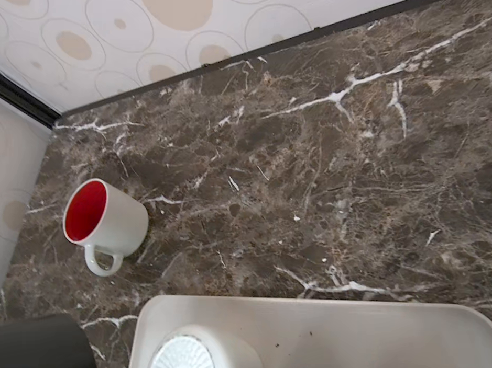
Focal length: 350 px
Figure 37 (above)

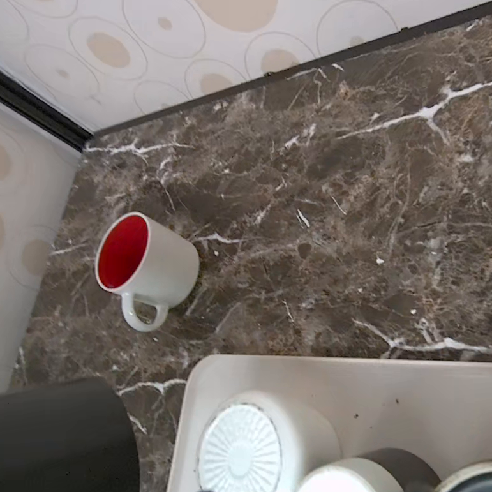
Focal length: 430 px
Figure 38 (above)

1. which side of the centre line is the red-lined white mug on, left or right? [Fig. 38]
Left.
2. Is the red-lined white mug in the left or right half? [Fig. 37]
Left.
